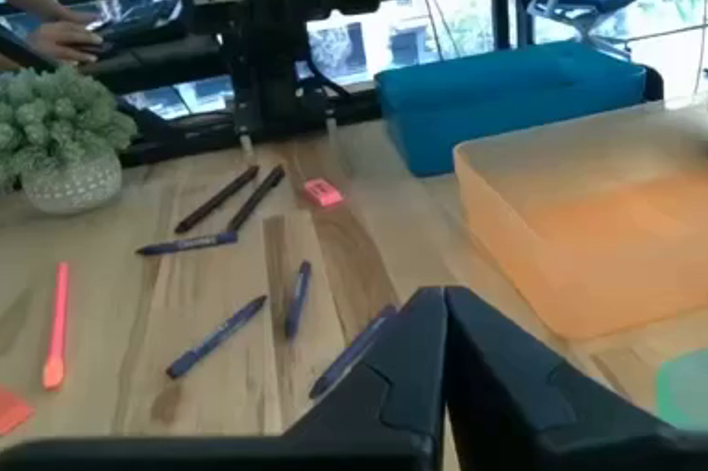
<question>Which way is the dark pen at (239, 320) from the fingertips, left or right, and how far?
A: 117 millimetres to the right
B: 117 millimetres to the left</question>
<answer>B</answer>
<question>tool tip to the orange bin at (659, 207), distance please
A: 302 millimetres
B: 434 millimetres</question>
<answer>B</answer>
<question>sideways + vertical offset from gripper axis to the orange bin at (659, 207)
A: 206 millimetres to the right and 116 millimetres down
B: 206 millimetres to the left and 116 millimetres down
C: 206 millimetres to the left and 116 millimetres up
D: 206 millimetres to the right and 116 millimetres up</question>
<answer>A</answer>
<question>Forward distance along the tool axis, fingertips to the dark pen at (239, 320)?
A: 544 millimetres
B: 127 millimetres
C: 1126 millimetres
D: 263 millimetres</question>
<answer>D</answer>
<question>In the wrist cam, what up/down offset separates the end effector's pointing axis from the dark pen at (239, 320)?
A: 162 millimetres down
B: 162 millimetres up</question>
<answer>A</answer>
